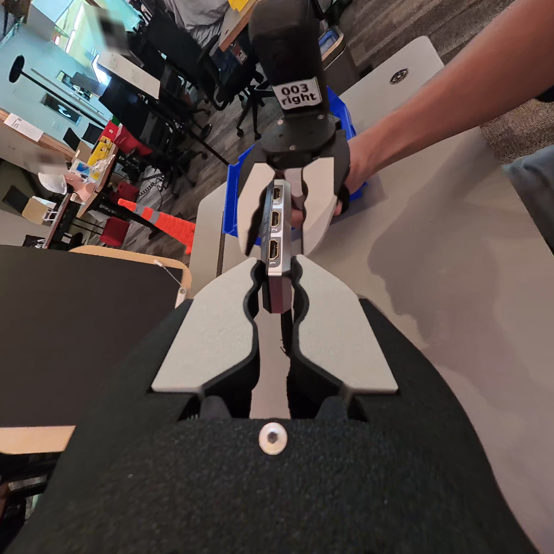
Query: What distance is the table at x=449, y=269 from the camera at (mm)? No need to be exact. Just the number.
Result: 309
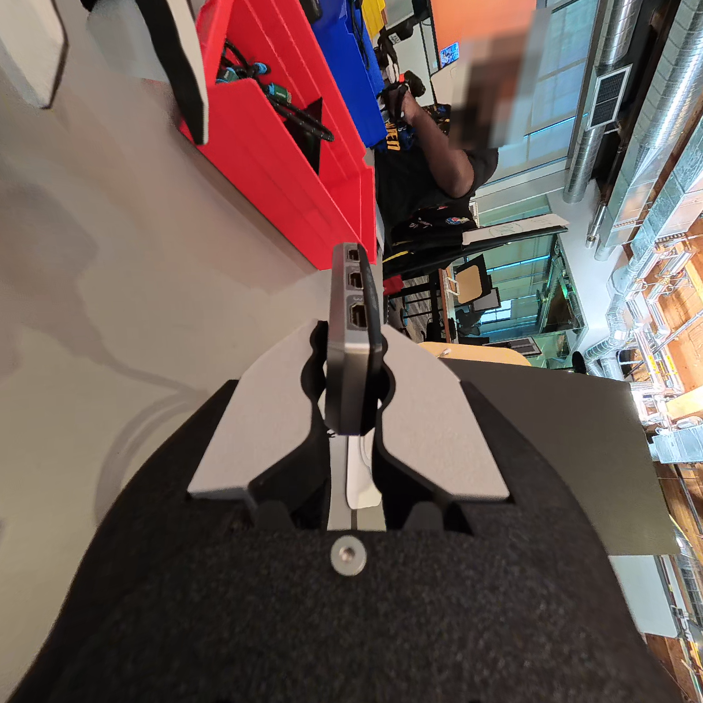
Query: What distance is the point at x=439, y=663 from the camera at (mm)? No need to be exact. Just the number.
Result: 39
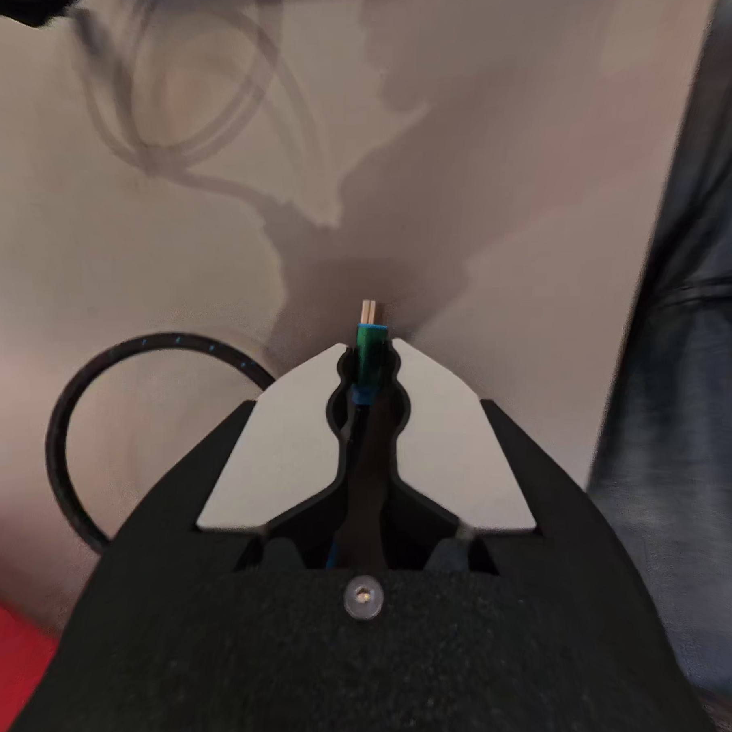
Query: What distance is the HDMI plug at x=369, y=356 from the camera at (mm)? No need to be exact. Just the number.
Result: 131
